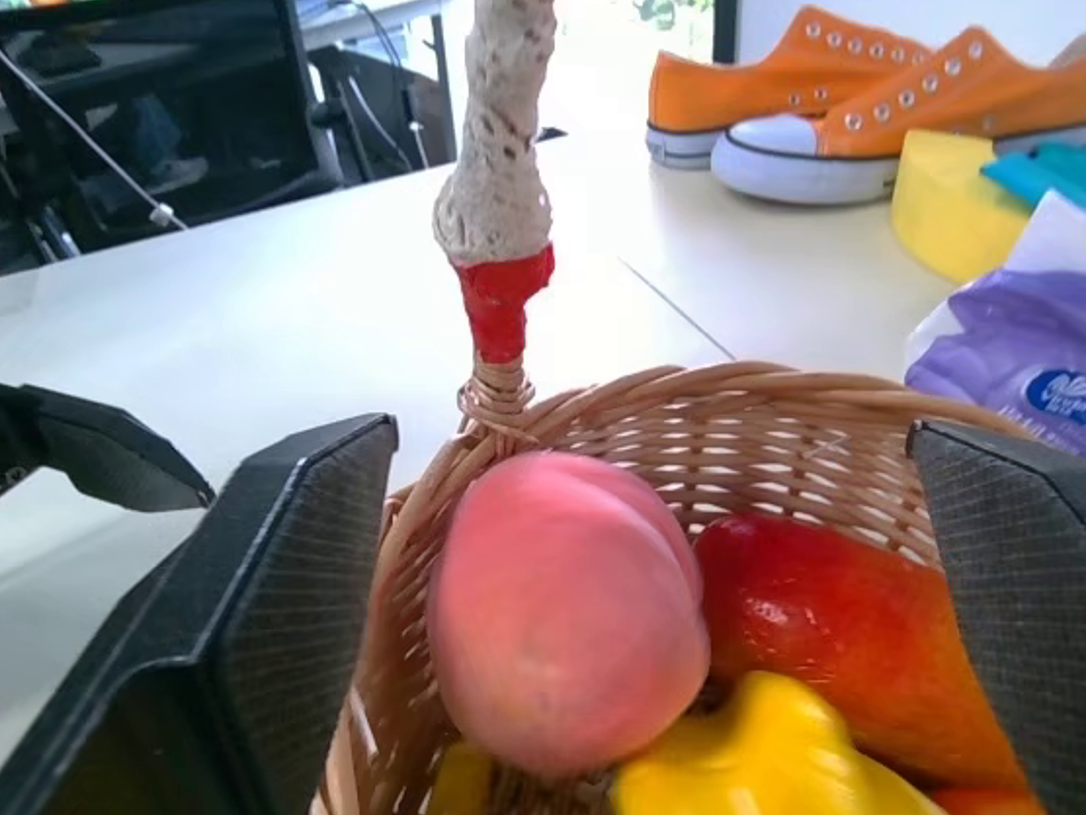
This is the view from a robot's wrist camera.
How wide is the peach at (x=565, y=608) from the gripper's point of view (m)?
The real-world width of the peach at (x=565, y=608) is close to 0.064 m.
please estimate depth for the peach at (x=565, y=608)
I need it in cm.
Seen from the camera, the peach at (x=565, y=608) lies at a depth of 16.5 cm.
